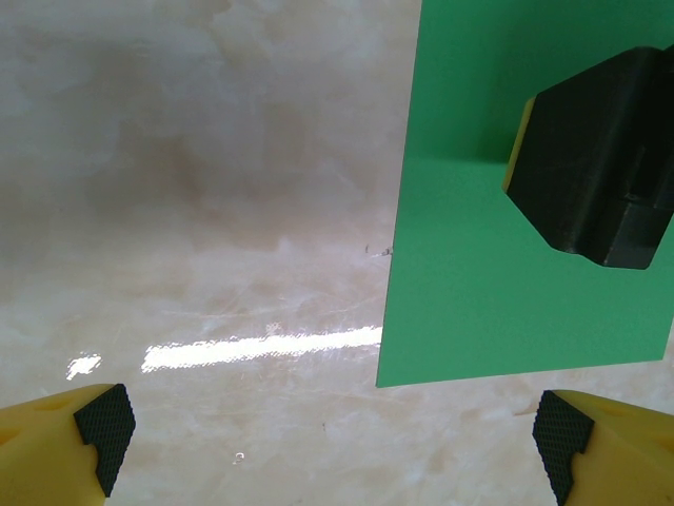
<question>Distance from camera to the spot at pixel (351, 416): does it exceed 0.3 meters?</question>
<answer>No</answer>
<question>Of the spot at pixel (279, 150) and the spot at pixel (634, 74), which one is farther from the camera?</question>
<answer>The spot at pixel (279, 150)</answer>
<question>distance camera the spot at pixel (98, 480)</question>
<answer>0.08 meters</answer>
<question>I want to know how far the spot at pixel (456, 482) is from the camera.</question>
<answer>0.22 meters</answer>
<question>Check whether the distance from the camera to the spot at pixel (81, 277) is below 0.2 meters.</question>
<answer>Yes</answer>
<question>Camera-to-spot at pixel (51, 114) range?</question>
<answer>0.13 meters</answer>
